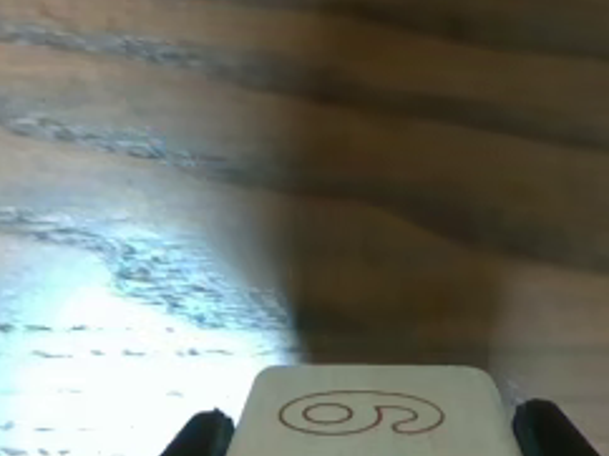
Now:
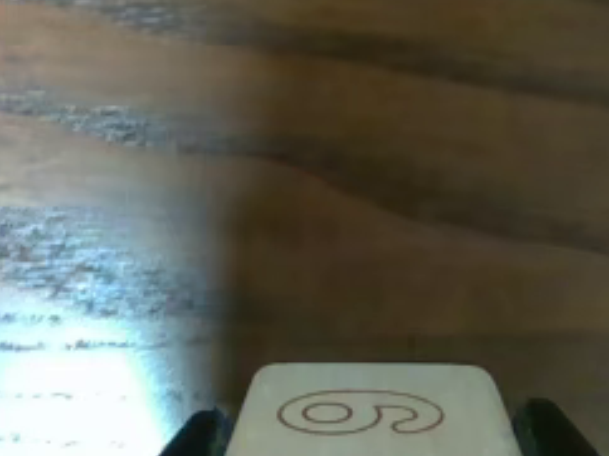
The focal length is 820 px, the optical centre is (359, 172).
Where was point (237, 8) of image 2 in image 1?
[332, 71]
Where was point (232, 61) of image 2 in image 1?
[327, 116]
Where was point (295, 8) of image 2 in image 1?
[382, 72]
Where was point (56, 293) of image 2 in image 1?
[172, 309]
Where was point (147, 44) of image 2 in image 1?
[254, 100]
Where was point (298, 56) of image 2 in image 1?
[383, 113]
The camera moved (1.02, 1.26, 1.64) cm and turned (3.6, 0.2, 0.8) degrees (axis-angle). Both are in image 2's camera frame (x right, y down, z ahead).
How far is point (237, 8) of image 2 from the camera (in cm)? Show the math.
In image 1: (332, 71)
Lens distortion: small
Corrected for the turn = (332, 71) rotated by (-3.6, -0.2, -0.8) degrees = (328, 123)
Shift in y = 123 - 8 = 115 px
Pixels from centre = 123 - 172 = -49 px
Depth = (focal length * move down - pixels from centre * move ahead) / shift = (820 * 1.26 - (-49) * 1.64) / 115 = (1033.2 - (-80.36)) / 115 = 1113.56 / 115 = 9.7 cm
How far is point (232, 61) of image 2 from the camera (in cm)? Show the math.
In image 1: (327, 116)
Lens distortion: small
Corrected for the turn = (327, 116) rotated by (-3.6, -0.2, -0.8) degrees = (324, 168)
Shift in y = 168 - 61 = 107 px
Pixels from centre = 168 - 172 = -4 px
Depth = (focal length * move down - pixels from centre * move ahead) / shift = (820 * 1.26 - (-4) * 1.64) / 107 = (1033.2 - (-6.56)) / 107 = 1039.76 / 107 = 9.7 cm
